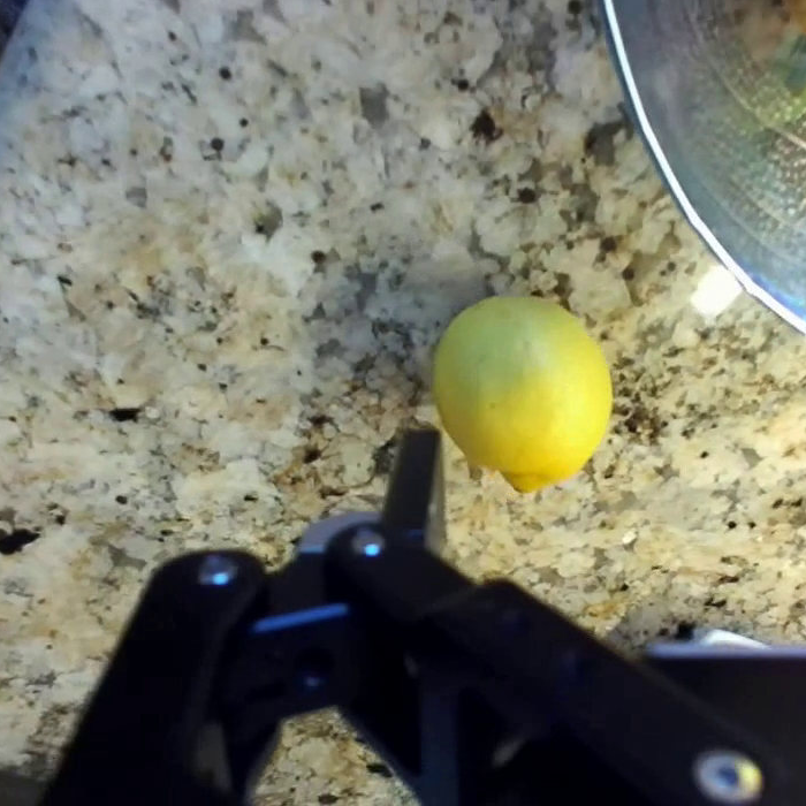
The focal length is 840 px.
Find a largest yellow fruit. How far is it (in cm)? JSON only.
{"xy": [521, 375], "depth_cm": 26.2}
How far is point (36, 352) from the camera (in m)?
0.295
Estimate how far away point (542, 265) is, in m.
0.314
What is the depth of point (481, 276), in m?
0.311
